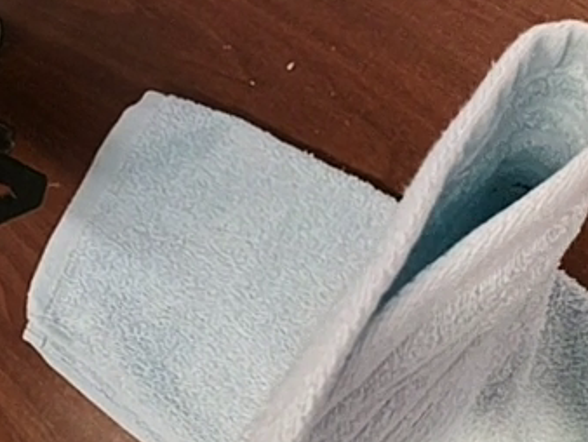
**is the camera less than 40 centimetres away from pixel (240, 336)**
yes

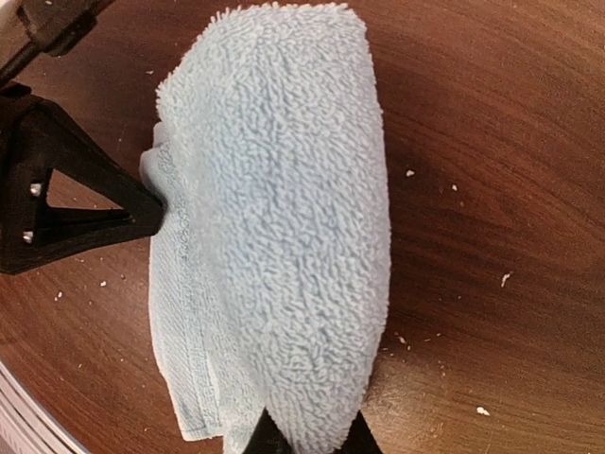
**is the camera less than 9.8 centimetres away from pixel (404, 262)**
no

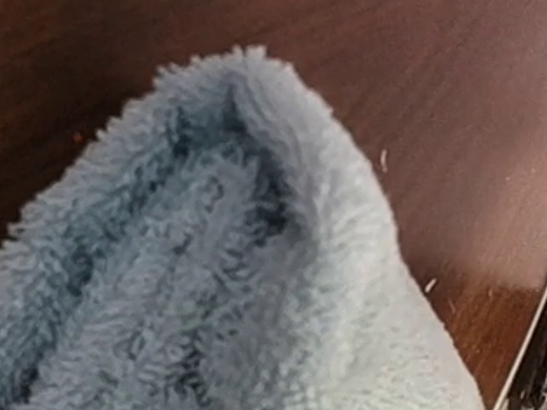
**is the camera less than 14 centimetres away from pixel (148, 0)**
yes

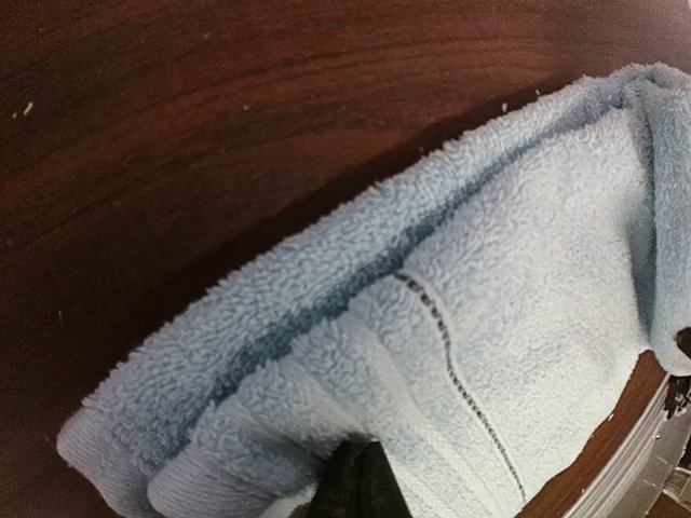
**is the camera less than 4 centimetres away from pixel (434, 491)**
no

